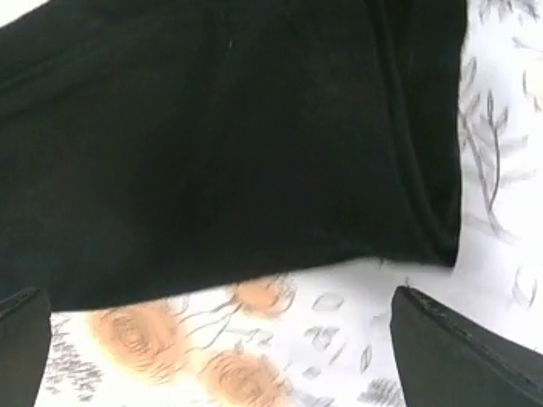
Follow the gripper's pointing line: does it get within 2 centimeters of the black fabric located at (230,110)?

no

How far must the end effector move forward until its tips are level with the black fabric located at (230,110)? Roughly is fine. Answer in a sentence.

The forward offset of the black fabric located at (230,110) from the gripper's fingertips along the gripper's axis is 4 centimeters.

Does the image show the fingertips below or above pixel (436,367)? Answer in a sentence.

In the image, the fingertips are above pixel (436,367).

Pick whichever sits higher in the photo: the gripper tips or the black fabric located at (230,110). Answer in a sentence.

In the photo, the black fabric located at (230,110) appears higher than the gripper tips.

